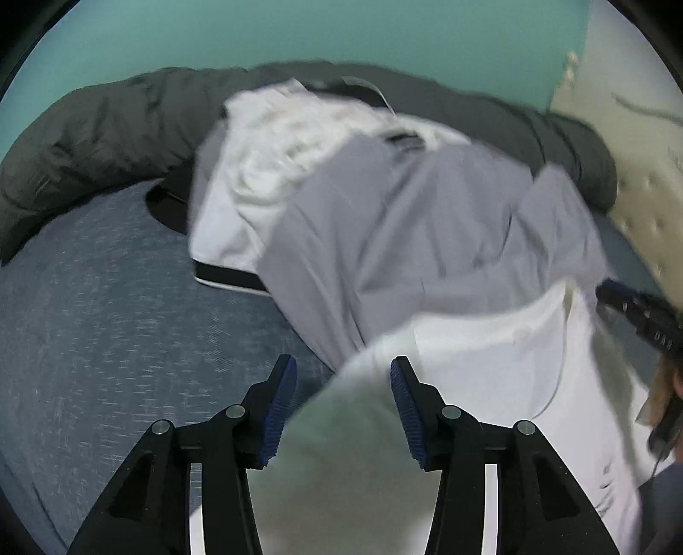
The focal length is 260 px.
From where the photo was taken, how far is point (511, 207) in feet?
0.718

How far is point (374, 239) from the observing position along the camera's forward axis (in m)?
0.171

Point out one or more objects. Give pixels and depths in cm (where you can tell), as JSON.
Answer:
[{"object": "padded headboard", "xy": [649, 192]}, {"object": "white T-shirt", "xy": [491, 363], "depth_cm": 14.6}, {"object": "grey garment", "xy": [406, 235], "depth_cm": 17.8}]

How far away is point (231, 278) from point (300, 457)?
0.149 m

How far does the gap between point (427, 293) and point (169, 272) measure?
0.749 ft

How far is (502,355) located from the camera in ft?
0.491

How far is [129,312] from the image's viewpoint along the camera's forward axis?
179 millimetres

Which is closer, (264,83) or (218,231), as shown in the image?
(218,231)

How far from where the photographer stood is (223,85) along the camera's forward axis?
29.1cm

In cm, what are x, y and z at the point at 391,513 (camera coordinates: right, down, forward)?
(3.0, 14.1, 12.0)

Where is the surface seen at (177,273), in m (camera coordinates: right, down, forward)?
(-0.158, -0.016, 0.215)

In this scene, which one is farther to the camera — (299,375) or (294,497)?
(299,375)

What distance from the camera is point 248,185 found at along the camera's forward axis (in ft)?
0.632

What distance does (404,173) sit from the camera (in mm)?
206

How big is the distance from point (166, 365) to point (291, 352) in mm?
100

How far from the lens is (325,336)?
159 mm

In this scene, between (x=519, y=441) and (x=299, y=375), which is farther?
(x=299, y=375)

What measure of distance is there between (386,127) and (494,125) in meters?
0.353
